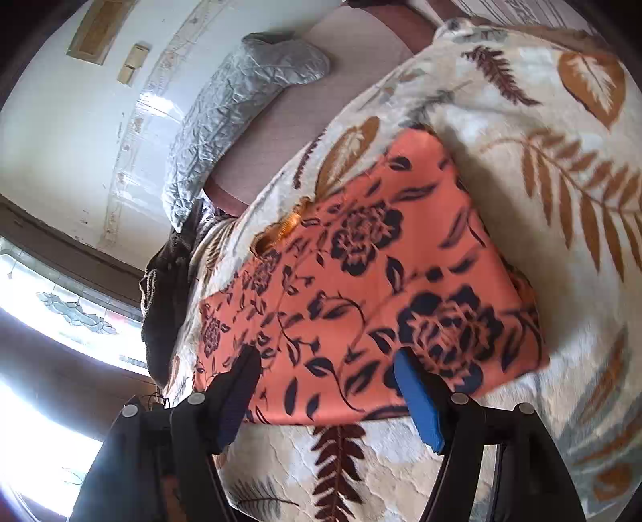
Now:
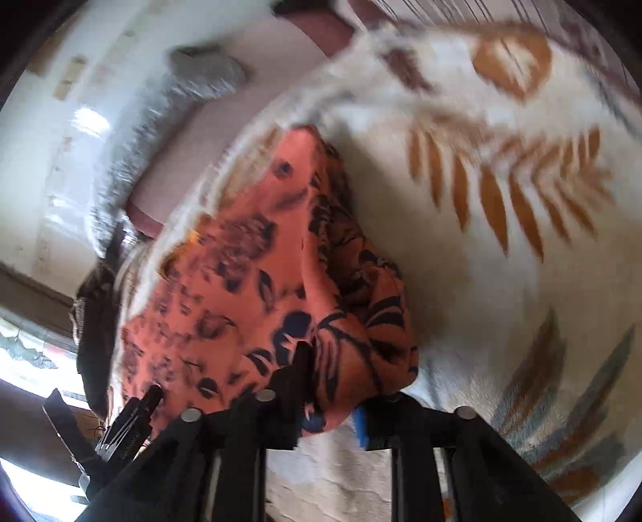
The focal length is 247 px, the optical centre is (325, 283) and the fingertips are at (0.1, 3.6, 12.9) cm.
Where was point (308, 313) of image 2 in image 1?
[438, 294]
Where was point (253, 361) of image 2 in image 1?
[375, 339]
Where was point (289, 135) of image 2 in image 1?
[404, 131]
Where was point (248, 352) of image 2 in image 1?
[371, 331]
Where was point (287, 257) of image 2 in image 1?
[417, 245]
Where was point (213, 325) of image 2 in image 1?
[330, 307]
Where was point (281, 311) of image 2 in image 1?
[410, 293]
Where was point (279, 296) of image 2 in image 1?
[408, 279]
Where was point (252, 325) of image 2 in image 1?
[378, 306]
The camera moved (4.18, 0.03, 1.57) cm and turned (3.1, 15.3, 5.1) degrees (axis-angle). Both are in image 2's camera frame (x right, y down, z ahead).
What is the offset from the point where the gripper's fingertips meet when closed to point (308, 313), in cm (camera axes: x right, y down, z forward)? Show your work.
Same point in image 1: (438, 294)
Lens distortion: too large to triangulate
Estimated depth ≈ 12.7 cm
Right of the camera = (x - centre x) · depth / focal length = (308 - 325) · 12.7 / 247 = -0.9 cm
Down from the camera = (y - centre y) · depth / focal length = (313 - 283) · 12.7 / 247 = 1.5 cm
From the fingertips = (right, down, depth) - fingertips = (-0.9, 1.5, 12.7) - (0.1, 3.6, 12.9) = (-1.0, -2.1, -0.2) cm
If I closed now, would that point be between the fingertips? no
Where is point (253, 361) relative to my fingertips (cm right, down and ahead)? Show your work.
Same point in image 1: (375, 339)
Lens distortion: too large to triangulate
Estimated depth ≈ 13.9 cm
Right of the camera ≈ -4.3 cm
Down from the camera ≈ 4.7 cm
From the fingertips = (right, down, depth) - fingertips = (-4.3, 4.7, 13.9) - (0.1, 3.6, 12.9) = (-4.4, 1.1, 1.0) cm
If I closed now, would that point be between the fingertips? maybe
